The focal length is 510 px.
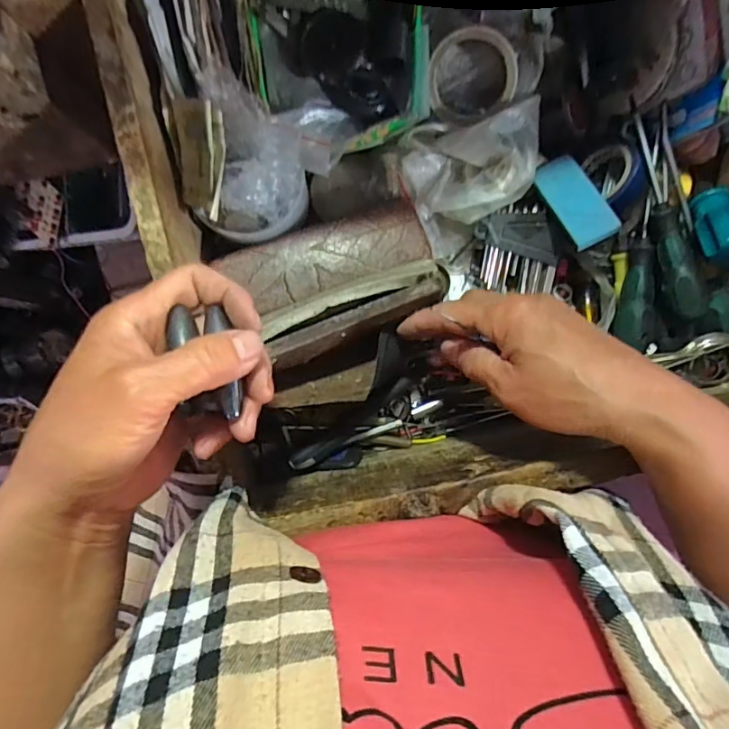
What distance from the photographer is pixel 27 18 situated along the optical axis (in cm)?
28.5

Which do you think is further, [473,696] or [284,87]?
[284,87]

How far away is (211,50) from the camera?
311 mm

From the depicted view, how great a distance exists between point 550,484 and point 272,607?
0.594 ft

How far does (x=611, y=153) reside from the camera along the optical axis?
1.226ft

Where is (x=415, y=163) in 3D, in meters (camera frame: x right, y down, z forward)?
(0.035, -0.138, 0.352)

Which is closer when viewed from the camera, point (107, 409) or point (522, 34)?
point (107, 409)

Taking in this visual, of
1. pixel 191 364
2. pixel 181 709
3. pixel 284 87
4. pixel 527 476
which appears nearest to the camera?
pixel 181 709

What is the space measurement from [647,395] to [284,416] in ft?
0.790

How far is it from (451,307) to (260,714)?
0.223 meters

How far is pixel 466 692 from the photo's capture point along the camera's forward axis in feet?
0.547

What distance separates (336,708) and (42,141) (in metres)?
0.394

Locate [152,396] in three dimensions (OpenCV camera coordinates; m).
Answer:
(-0.085, 0.013, 0.205)

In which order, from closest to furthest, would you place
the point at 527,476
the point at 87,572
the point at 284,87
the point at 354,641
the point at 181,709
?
the point at 181,709, the point at 354,641, the point at 87,572, the point at 527,476, the point at 284,87

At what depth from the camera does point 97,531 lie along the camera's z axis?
0.753 feet

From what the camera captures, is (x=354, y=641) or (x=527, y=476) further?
(x=527, y=476)

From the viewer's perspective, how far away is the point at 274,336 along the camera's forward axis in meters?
0.311

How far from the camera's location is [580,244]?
13.28 inches

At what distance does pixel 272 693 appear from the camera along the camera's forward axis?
0.161 meters

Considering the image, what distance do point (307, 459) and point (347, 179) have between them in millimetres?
205

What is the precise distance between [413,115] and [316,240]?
104 millimetres

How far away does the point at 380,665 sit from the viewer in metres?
0.175

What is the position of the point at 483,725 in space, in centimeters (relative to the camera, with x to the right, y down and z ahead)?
(3.7, 11.1, 15.7)
